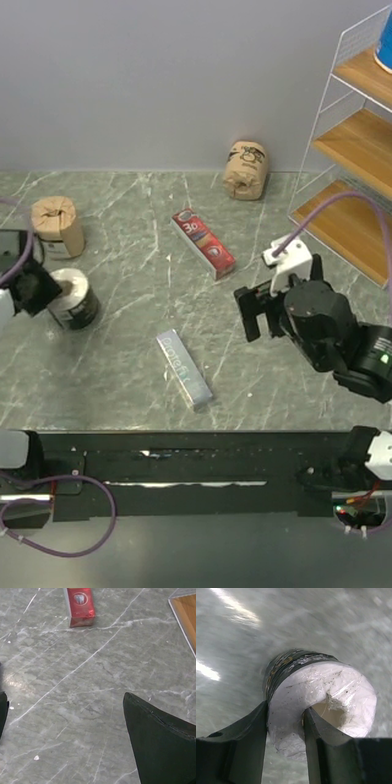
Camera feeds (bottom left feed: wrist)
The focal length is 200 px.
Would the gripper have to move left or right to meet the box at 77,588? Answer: Going by the photo, right.
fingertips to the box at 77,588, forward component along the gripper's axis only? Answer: About 0.354 meters.
